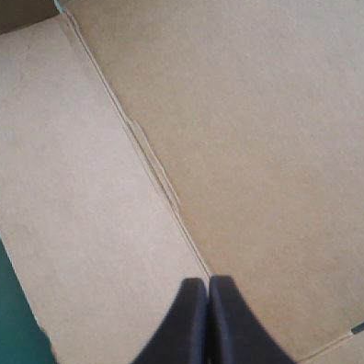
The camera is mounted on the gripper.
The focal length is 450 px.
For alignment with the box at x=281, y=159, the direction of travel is right.
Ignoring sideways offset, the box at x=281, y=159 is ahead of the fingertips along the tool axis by 0.220 meters.
